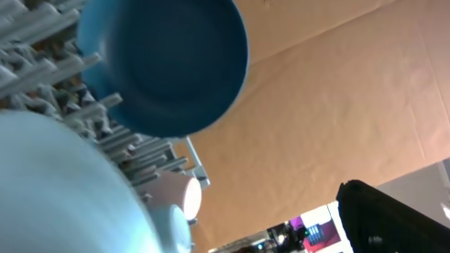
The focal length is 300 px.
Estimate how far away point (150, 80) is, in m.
0.39
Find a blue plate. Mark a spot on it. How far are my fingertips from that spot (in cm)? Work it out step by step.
Where the fingertips would meet: pixel (198, 195), depth ≈ 9.5 cm
Blue plate: pixel (160, 25), depth ≈ 37.0 cm
Ahead = object depth - fingertip depth = 37.0 - 9.5 = 27.5 cm
Right of the fingertips ≈ -4.9 cm
Down from the fingertips ≈ -11.4 cm
Total distance = sqrt(ahead^2 + right^2 + down^2) = sqrt(27.5^2 + (-4.9)^2 + (-11.4)^2) = 30.2 cm
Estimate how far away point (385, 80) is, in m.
0.69
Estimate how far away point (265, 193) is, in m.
0.75
